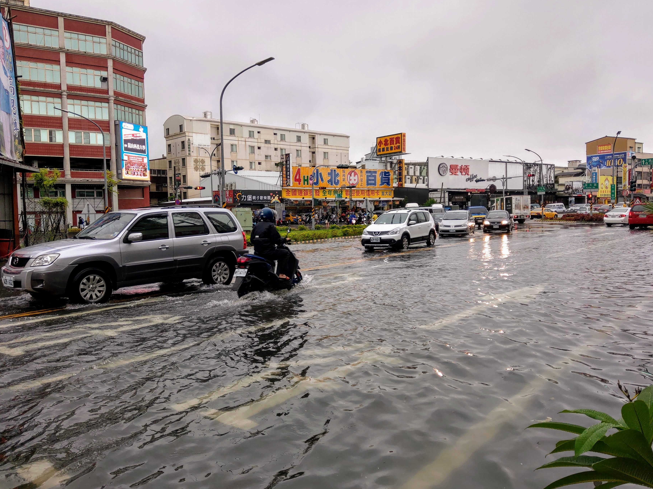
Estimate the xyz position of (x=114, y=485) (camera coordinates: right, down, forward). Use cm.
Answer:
(-133, 152, 301)

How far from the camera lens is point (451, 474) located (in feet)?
10.2

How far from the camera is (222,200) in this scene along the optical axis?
23060mm

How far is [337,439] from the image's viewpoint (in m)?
3.58

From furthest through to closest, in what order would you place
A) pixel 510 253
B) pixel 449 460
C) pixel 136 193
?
pixel 136 193 → pixel 510 253 → pixel 449 460

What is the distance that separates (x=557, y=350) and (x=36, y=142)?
176 ft

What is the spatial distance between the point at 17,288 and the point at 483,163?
66.5m

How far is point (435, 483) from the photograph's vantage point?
119 inches

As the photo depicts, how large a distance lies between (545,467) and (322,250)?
18.8 meters

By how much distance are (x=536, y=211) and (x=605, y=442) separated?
57374 millimetres

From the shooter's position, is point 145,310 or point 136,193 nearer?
point 145,310

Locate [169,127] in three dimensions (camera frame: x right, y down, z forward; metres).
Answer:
(-25.60, -19.12, 77.74)

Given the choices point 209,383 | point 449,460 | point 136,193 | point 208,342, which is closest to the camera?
point 449,460

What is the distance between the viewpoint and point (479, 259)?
615 inches

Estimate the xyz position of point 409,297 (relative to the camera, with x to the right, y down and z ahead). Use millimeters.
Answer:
(1572, 1009, 9043)

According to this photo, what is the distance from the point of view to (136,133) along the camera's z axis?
172 feet

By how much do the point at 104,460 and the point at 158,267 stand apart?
645cm

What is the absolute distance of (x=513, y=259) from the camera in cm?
1546

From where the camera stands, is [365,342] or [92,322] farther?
[92,322]

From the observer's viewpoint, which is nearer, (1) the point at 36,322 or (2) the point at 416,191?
(1) the point at 36,322

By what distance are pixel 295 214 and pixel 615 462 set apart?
47298 millimetres

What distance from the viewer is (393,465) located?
10.6 ft

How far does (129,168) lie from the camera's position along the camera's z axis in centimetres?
5209
